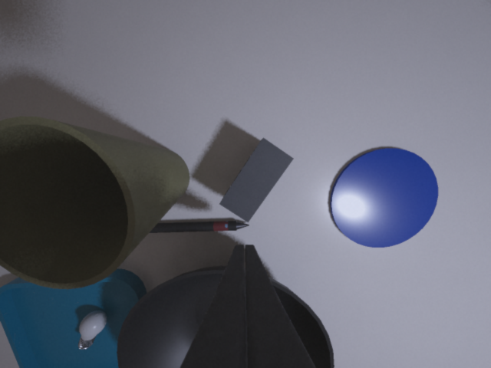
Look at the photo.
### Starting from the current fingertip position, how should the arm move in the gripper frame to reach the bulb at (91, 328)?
16 centimetres left, 11 centimetres down, 4 centimetres forward

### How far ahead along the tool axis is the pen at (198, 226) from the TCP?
4 centimetres

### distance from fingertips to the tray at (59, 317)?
25 centimetres

